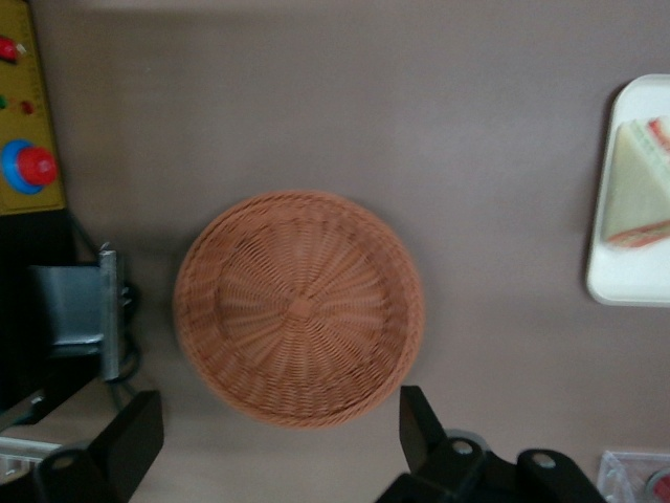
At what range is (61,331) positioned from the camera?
1.576ft

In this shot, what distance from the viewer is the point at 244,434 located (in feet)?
1.87

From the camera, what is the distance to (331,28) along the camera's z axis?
46.5 cm

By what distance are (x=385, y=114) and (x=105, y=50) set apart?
341mm

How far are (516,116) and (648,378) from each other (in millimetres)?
385

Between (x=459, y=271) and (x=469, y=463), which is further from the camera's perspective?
(x=459, y=271)

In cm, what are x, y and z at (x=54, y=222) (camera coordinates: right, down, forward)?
(-34.1, -4.1, 48.6)

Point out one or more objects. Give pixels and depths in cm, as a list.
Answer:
- sandwich (633,188): 48.4 cm
- basket (298,308): 52.1 cm
- tray (628,286): 50.8 cm

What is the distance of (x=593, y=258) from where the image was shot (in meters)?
0.50

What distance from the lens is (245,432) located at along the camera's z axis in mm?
571

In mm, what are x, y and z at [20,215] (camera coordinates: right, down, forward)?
(-342, -45, 434)

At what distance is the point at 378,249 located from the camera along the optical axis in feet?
1.58

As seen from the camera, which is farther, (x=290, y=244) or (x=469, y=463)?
(x=290, y=244)

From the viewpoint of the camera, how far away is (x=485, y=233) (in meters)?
0.50

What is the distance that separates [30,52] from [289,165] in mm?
312

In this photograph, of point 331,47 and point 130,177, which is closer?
point 331,47

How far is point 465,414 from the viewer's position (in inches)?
21.69

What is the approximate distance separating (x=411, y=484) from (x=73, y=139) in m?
0.57
